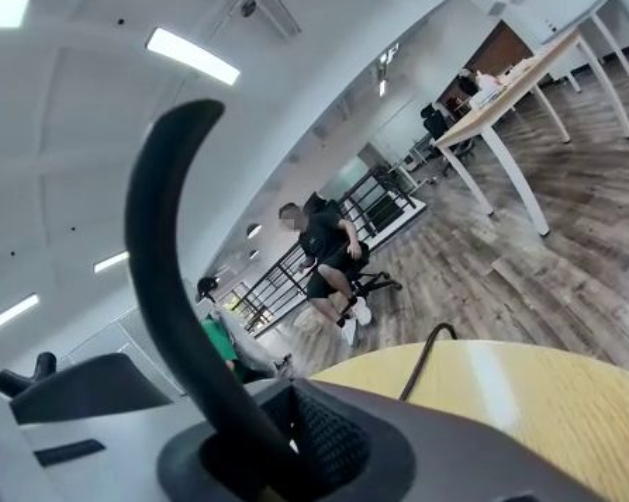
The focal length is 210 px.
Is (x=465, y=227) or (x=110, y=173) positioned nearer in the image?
(x=465, y=227)

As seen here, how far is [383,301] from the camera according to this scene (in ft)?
6.390

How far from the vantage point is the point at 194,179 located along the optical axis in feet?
12.560

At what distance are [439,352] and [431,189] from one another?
4.456m

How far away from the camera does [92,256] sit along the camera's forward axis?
2.831 meters

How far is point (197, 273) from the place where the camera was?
487.2 cm

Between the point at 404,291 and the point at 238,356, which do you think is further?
the point at 404,291

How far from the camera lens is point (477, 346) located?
6.11 inches

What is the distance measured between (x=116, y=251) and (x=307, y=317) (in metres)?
4.278

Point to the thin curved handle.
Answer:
(168, 246)

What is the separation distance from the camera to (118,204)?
2.870 meters

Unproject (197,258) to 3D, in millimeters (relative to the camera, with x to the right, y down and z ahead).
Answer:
(-2818, 125, 4685)

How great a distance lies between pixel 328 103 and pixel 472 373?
3720mm

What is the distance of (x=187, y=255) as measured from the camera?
468.8cm

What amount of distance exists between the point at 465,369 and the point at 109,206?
4.512 m

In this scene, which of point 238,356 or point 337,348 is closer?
point 238,356

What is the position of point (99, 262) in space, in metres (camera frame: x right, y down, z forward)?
(-3.280, 0.075, 2.318)

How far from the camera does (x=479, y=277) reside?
119.5 centimetres
